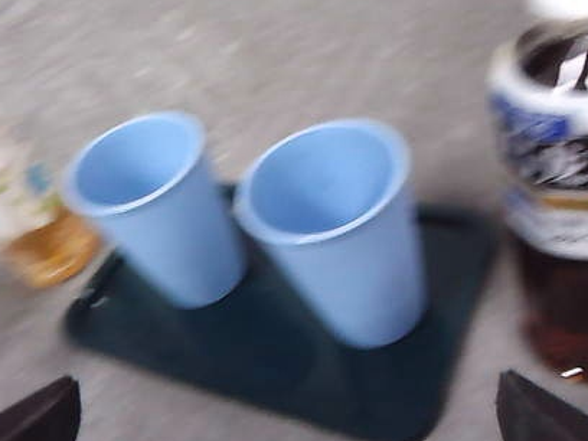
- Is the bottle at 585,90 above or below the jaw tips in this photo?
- In the photo, the bottle at 585,90 is above the jaw tips.
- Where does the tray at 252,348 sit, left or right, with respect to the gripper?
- Left, no doubt.
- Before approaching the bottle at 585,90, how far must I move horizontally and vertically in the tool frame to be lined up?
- It's 0.090 meters right and 0.042 meters up in the gripper's frame.
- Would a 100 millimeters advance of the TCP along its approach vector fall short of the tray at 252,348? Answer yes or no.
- yes
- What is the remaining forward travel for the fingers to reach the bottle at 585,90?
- 0.099 meters more.
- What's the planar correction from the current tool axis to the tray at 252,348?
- The sideways and vertical offset from the gripper's axis to the tray at 252,348 is 0.022 meters left and 0.129 meters down.
